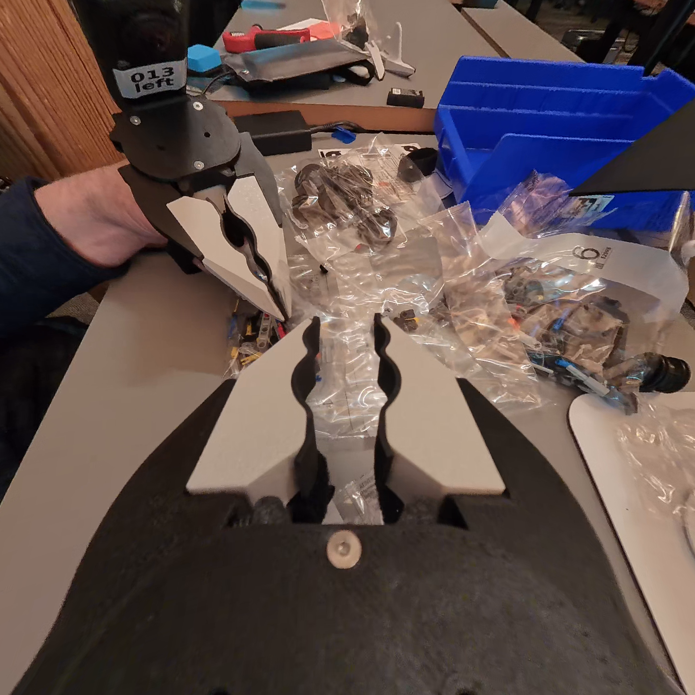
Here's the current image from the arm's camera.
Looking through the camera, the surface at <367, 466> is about 21.2 centimeters away.
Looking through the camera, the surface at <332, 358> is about 25.7 centimeters away.
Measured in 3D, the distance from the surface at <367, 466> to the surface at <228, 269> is 16.7 centimeters.
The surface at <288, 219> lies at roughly 32.6 centimeters from the camera.
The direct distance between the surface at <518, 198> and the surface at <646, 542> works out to 30.2 centimeters.
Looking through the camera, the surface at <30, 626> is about 16.1 centimeters away.
